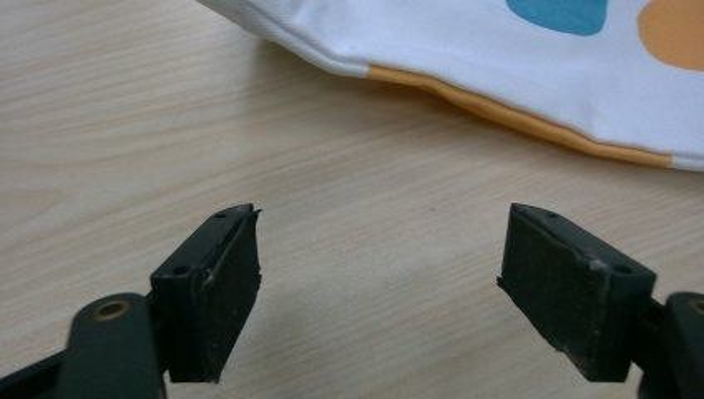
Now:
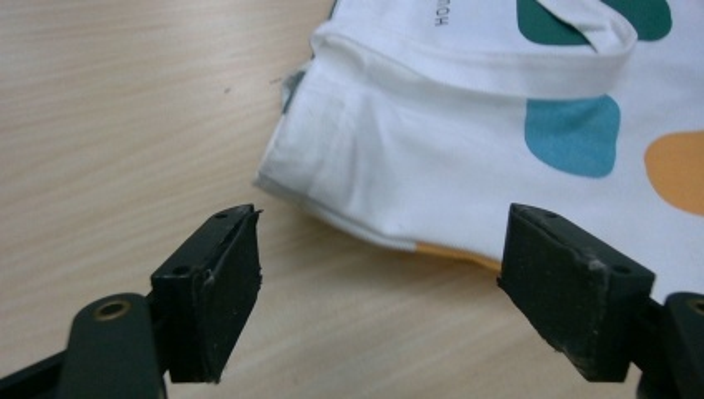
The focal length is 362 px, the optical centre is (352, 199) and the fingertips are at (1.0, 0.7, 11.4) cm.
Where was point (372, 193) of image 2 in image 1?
[325, 18]
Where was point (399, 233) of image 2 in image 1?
[350, 54]
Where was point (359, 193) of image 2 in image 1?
[308, 11]
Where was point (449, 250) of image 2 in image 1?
[406, 73]
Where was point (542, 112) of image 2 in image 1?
out of view
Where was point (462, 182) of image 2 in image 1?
[431, 29]
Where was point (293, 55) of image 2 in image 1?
out of view
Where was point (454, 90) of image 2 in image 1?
out of view
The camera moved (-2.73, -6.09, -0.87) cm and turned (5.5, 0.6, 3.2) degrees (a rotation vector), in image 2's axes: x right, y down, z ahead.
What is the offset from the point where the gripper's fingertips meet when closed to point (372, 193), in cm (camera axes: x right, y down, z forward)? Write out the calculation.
Same point in image 1: (325, 18)
Lens distortion: small
Without the rotation = (325, 18) rotated by (-5.5, -0.6, -3.2) degrees = (314, 61)
Parallax in y = 61 - 193 = -132 px
Pixels from centre = 61 - 199 = -138 px
Depth = (focal length * move down - pixels from centre * move ahead) / parallax = (362 * (-6.09) - (-138) * (-0.87)) / (-132) = (-2204.58 - 120.06) / (-132) = -2324.64 / (-132) = 17.6 cm
Right of the camera = (x - centre x) * depth / focal length = (372 - 352) * 17.6 / 362 = 1.0 cm
Down from the camera = (y - centre y) * depth / focal length = (193 - 199) * 17.6 / 362 = -0.3 cm
Offset = (right, down, depth) - fingertips = (1.0, -0.3, 17.6) - (1.0, 0.7, 11.4) = (0.0, -1.0, 6.2) cm
Between the fingers? no
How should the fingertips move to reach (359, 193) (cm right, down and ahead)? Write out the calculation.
Same point in image 1: (308, 11)
Lens distortion: small
Without the rotation = (308, 11) rotated by (-5.5, -0.6, -3.2) degrees = (297, 56)
Parallax in y = 56 - 193 = -137 px
Pixels from centre = 56 - 199 = -143 px
Depth = (focal length * move down - pixels from centre * move ahead) / parallax = (362 * (-6.09) - (-143) * (-0.87)) / (-137) = (-2204.58 - 124.41) / (-137) = -2328.99 / (-137) = 17.0 cm
Right of the camera = (x - centre x) * depth / focal length = (359 - 352) * 17.0 / 362 = 0.3 cm
Down from the camera = (y - centre y) * depth / focal length = (193 - 199) * 17.0 / 362 = -0.3 cm
Offset = (right, down, depth) - fingertips = (0.3, -0.3, 17.0) - (1.0, 0.7, 11.4) = (-0.7, -1.0, 5.6) cm
Between the fingers? no
